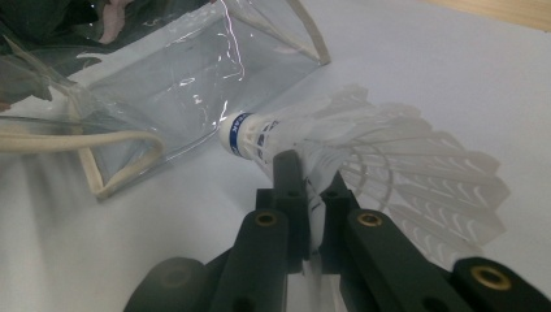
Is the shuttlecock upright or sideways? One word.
Sideways

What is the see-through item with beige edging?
A clear plastic bag

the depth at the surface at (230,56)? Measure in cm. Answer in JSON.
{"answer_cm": 32.7}

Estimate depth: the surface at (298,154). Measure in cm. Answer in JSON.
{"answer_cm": 11.8}

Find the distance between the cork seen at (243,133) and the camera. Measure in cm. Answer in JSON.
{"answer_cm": 16.8}

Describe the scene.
A black gripper reaches toward a white shuttlecock with a blue band, lying on a white surface. A clear plastic bag with beige trim is at the upper left, with some dark and pinkish items visible at the corner. A bit of wood-colored surface shows at the top right.

